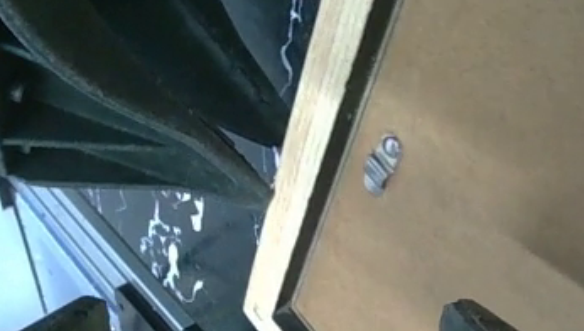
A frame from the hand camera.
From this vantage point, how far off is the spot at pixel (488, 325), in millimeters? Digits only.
121
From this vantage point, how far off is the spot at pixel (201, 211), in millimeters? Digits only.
329
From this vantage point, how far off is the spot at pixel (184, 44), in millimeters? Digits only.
210
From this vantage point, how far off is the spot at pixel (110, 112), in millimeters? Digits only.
196
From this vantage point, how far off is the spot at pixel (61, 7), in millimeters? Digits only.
161
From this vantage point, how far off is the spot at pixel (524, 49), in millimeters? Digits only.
145
